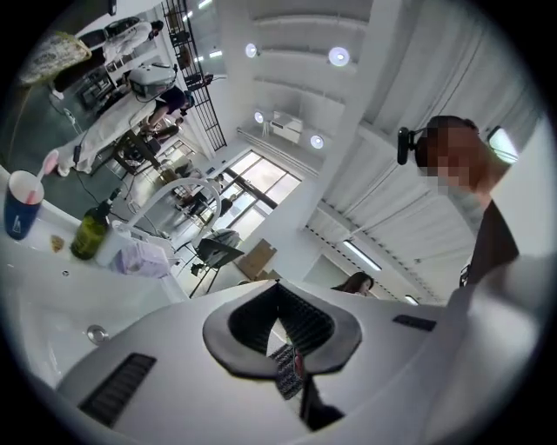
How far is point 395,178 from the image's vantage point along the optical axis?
4.533 ft

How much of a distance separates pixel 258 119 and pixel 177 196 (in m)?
4.691

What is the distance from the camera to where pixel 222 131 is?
544.6cm

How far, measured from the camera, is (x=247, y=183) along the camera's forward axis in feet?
18.352

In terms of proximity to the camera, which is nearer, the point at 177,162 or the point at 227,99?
the point at 227,99

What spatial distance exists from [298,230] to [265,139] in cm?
437.6

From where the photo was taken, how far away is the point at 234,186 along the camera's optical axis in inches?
221.93

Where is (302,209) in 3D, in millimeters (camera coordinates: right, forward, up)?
(957, 4932, 347)

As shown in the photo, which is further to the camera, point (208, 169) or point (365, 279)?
point (208, 169)

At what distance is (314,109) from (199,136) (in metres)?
4.822

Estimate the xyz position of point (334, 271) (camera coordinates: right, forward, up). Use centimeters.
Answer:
(200.6, 419.9, -187.9)

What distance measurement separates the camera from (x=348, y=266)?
160.41 inches

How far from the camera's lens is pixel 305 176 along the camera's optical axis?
5.411 metres

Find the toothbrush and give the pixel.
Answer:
(48, 163)

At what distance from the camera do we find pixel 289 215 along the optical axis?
191.38 inches

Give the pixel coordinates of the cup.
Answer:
(21, 205)

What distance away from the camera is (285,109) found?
4.686 m

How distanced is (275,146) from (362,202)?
459.5 cm

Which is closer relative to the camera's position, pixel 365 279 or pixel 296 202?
pixel 365 279
